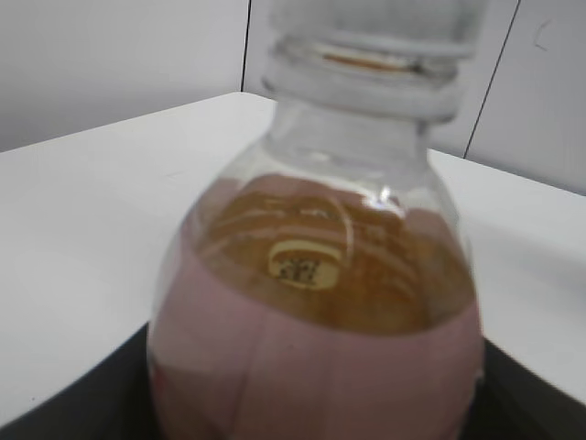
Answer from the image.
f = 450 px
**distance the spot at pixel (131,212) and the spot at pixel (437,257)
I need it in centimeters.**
27.3

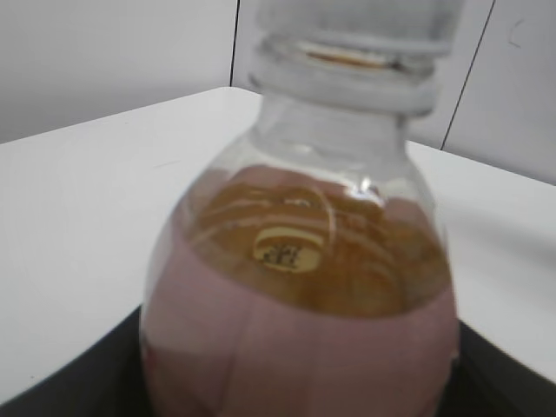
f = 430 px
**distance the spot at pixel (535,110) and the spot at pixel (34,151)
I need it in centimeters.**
61.4

